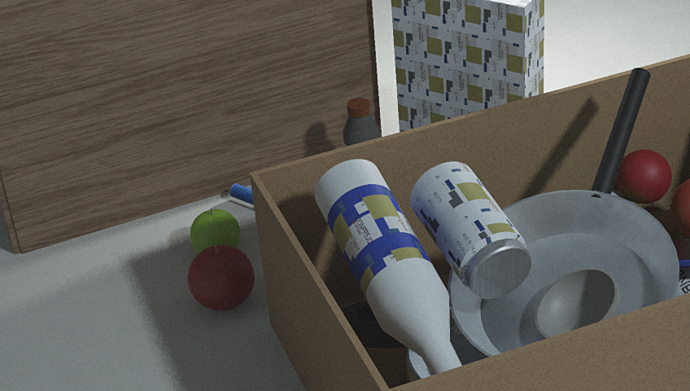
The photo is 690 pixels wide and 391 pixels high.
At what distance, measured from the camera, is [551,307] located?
1430 millimetres

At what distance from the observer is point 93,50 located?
5.568 feet

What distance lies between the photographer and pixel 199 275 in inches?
64.25

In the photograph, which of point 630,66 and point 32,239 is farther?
point 630,66

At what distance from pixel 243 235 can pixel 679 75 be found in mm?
593

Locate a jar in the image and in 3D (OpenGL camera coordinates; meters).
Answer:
(471, 230), at (0.129, -0.035, -1.388)

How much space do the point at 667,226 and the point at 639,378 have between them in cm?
46.3

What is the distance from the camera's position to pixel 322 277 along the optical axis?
63.95 inches

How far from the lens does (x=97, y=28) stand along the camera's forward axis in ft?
5.53

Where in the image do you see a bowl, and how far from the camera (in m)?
(577, 301), 1.431 m

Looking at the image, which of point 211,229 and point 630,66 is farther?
point 630,66

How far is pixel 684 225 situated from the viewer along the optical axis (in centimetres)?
164.2

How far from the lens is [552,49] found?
2147mm

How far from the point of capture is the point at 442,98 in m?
1.82

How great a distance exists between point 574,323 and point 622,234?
0.12 metres

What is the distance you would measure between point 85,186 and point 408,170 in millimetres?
461

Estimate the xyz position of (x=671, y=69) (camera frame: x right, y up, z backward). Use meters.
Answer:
(0.396, 0.152, -1.654)

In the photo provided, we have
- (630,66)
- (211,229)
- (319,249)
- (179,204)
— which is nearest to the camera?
(319,249)

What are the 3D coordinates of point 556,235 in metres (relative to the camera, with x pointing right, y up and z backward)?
(0.234, -0.044, -1.507)
